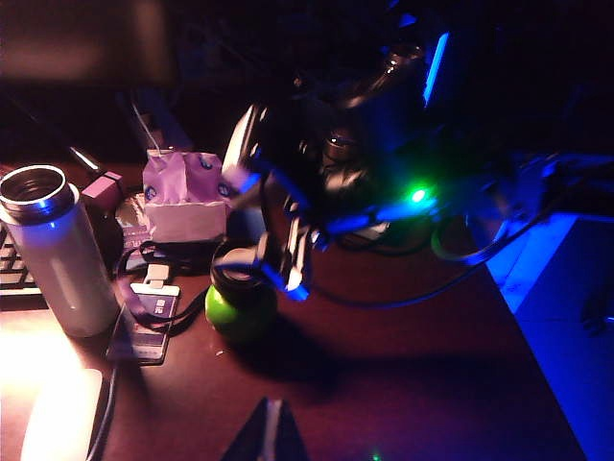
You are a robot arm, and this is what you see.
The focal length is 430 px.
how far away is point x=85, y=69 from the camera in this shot I'd estimate 64.6cm.
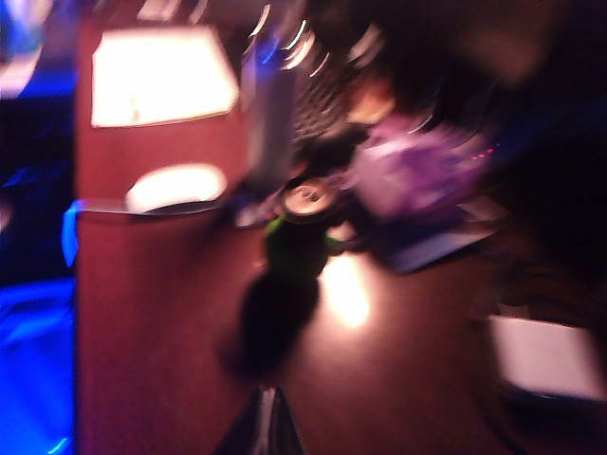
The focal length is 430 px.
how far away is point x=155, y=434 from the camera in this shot I'd estimate 35.4cm.
